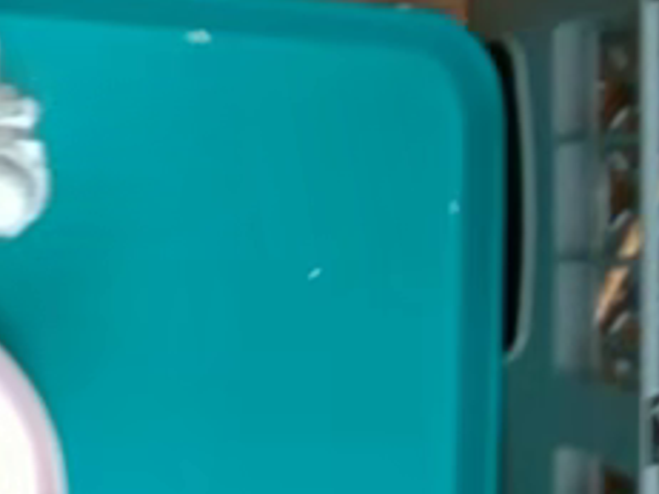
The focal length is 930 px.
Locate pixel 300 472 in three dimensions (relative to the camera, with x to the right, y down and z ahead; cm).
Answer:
(-1.4, 10.4, 42.9)

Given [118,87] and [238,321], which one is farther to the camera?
[238,321]

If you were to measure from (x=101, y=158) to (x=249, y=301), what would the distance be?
91 mm

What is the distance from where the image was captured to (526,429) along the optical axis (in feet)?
1.483

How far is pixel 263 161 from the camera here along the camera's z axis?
411 millimetres

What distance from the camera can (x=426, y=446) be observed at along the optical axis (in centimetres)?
46.2

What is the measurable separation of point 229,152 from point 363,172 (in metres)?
0.068

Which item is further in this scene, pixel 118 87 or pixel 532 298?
pixel 532 298

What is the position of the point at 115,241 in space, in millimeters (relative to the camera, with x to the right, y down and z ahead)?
(-90, -2, 381)

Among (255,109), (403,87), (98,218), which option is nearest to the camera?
(98,218)

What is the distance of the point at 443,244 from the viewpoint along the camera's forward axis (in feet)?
1.506

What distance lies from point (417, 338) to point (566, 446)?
8.3 centimetres

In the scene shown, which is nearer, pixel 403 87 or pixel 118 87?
pixel 118 87

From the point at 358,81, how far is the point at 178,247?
0.116m

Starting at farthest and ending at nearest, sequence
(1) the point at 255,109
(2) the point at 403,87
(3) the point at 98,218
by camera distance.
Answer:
(2) the point at 403,87, (1) the point at 255,109, (3) the point at 98,218

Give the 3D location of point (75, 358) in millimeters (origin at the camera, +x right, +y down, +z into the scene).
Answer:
(-105, 46, 375)

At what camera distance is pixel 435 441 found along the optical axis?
0.464 meters

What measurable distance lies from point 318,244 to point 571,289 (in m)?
0.115

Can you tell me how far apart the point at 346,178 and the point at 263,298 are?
0.223 ft

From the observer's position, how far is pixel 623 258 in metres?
0.405

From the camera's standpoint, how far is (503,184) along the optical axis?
45.3cm

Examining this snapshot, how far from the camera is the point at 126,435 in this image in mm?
388

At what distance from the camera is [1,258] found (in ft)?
1.177
